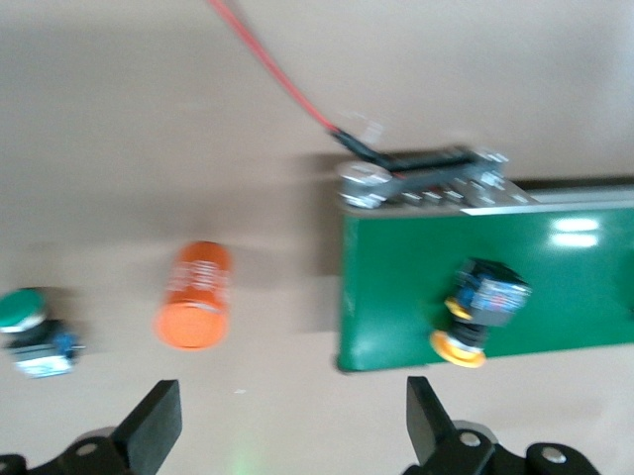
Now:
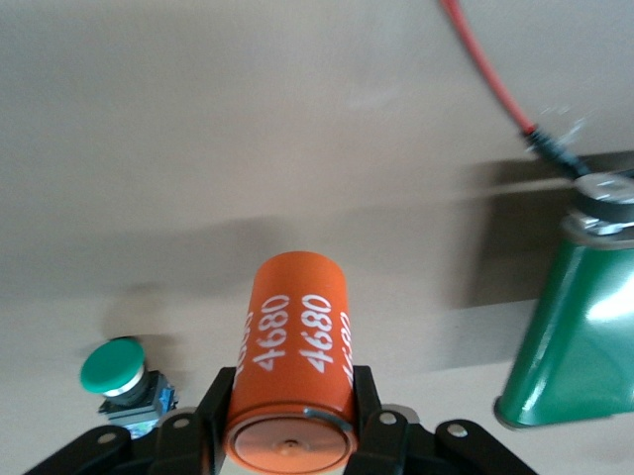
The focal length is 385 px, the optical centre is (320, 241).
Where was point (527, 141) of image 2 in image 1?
[337, 138]
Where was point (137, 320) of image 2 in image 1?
[40, 273]
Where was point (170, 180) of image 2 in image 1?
[54, 159]
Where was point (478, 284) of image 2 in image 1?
[326, 256]
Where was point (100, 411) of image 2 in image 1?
[6, 346]
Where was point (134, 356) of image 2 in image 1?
[34, 302]
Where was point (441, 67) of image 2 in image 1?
[254, 81]
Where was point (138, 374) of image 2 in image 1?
[39, 318]
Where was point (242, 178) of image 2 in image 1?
[111, 160]
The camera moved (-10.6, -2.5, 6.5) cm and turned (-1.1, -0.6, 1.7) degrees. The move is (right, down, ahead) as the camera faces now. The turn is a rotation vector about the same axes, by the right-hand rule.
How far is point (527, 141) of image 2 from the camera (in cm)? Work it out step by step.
Same point in image 1: (337, 138)
Lens distortion: small
Without the rotation = (337, 138) rotated by (1.1, 0.6, -1.7) degrees = (338, 129)
Disparity in x = 338 - 527 = -189 px
Pixels from centre = 338 - 320 = 18 px
Depth = (focal length × move right - pixels from centre × move ahead) / disparity = (385 × (-10.6) - 18 × 6.5) / (-189) = (-4081 - 117) / (-189) = -4198 / (-189) = 22.2 cm
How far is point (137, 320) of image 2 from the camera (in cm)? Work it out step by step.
Same point in image 1: (40, 273)
Lens distortion: small
Without the rotation = (40, 273) rotated by (1.1, 0.6, -1.7) degrees = (48, 274)
Disparity in x = 48 - 137 = -89 px
Pixels from centre = 48 - 320 = -272 px
Depth = (focal length × move right - pixels from centre × move ahead) / disparity = (385 × (-10.6) - (-272) × 6.5) / (-89) = (-4081 - (-1768)) / (-89) = -2313 / (-89) = 26.0 cm
